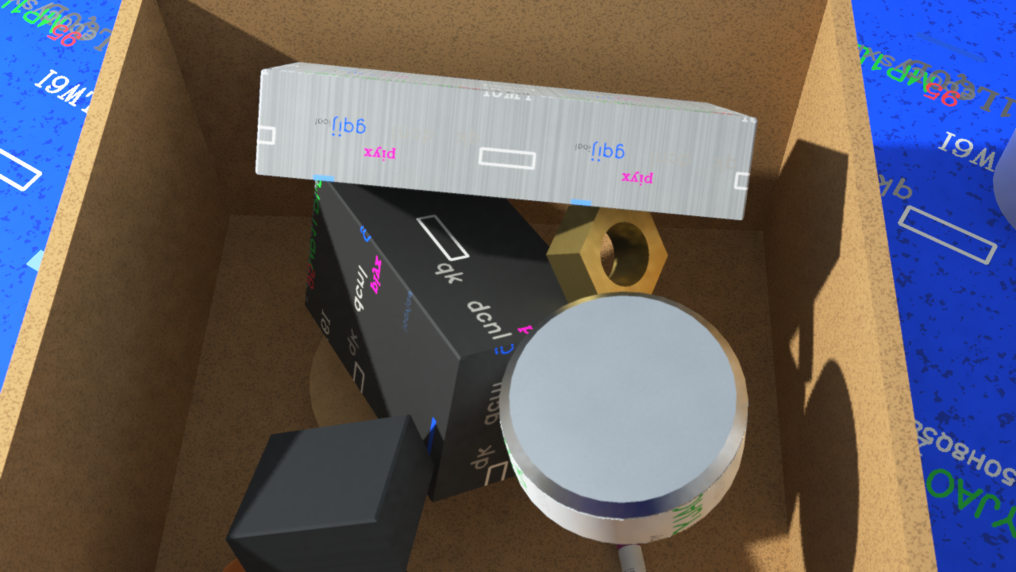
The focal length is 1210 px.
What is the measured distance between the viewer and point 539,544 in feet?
1.78

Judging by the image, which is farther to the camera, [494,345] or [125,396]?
[125,396]

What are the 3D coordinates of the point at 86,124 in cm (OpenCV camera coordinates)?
(-16.1, -6.2, 46.3)

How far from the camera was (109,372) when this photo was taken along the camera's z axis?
1.560 feet

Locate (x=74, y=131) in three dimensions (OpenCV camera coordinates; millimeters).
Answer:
(-245, -87, 683)

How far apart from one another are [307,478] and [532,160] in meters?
0.14

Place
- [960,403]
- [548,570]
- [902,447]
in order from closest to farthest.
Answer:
[902,447]
[548,570]
[960,403]

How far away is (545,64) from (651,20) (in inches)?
2.08

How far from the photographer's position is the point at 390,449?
0.44 m

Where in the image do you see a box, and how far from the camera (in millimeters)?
(503, 140), 432 millimeters

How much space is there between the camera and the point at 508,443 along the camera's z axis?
0.41 meters

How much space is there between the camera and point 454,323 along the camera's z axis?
1.465 ft

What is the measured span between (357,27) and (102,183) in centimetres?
13.2

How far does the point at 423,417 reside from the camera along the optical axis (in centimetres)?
46.9

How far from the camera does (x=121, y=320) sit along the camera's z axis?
487 millimetres

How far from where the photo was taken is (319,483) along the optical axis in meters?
0.44

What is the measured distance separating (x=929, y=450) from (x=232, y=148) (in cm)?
36.7

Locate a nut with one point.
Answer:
(584, 247)
